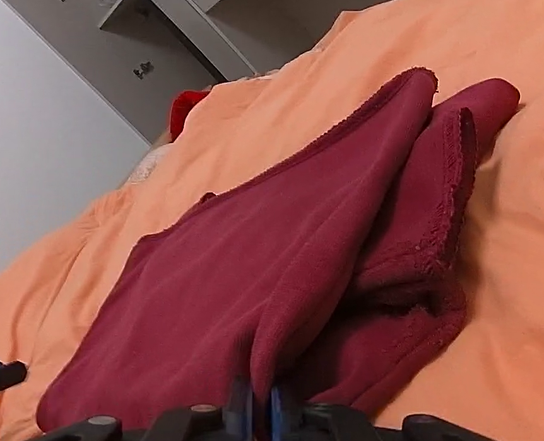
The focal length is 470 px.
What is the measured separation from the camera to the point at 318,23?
86.04 inches

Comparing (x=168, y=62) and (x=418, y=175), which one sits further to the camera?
(x=168, y=62)

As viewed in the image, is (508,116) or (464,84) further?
(464,84)

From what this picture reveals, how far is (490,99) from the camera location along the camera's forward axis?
8.67 inches

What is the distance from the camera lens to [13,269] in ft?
2.897

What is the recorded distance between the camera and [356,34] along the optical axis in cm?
55.5

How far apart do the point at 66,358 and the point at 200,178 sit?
0.280 m

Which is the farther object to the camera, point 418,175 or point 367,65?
point 367,65

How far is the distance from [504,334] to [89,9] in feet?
7.835

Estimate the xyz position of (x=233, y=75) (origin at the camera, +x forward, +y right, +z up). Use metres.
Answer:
(1.813, -0.149, 0.586)

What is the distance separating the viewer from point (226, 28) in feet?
6.068

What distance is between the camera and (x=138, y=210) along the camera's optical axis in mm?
737

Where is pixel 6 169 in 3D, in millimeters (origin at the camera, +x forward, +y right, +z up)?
(1670, -1064, 233)

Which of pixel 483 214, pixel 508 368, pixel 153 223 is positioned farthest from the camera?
pixel 153 223

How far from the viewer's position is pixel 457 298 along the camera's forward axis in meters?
0.150

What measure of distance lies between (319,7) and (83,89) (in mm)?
1173

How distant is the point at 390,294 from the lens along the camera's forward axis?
5.65 inches

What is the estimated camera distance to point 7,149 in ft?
5.534

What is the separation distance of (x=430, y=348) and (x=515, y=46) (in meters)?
0.257

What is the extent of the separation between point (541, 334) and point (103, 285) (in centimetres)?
59.0

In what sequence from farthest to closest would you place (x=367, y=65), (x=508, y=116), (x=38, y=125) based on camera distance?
(x=38, y=125), (x=367, y=65), (x=508, y=116)

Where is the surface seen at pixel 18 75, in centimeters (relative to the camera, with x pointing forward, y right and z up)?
(175.1, -108.1, 65.9)
